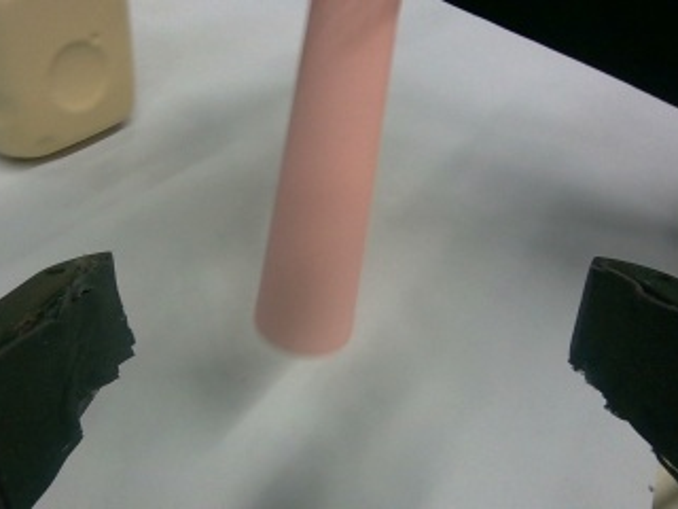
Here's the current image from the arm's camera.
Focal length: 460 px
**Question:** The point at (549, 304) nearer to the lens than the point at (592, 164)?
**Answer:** Yes.

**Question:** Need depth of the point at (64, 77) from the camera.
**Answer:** About 20.2 cm.

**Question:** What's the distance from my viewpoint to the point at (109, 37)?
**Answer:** About 21.0 cm.

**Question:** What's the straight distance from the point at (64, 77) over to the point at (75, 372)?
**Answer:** About 18.7 cm.

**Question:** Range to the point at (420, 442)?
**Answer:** About 18.0 cm.

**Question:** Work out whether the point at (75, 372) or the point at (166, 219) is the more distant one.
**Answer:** The point at (166, 219).

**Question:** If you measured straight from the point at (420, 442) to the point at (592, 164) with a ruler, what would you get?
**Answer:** About 27.1 cm.

